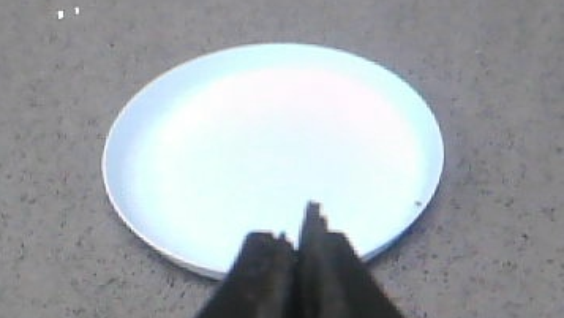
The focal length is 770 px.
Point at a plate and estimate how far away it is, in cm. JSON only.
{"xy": [247, 133], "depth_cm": 45.9}
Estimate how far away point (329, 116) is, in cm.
46.7
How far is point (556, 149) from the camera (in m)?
0.439
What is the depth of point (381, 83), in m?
0.467
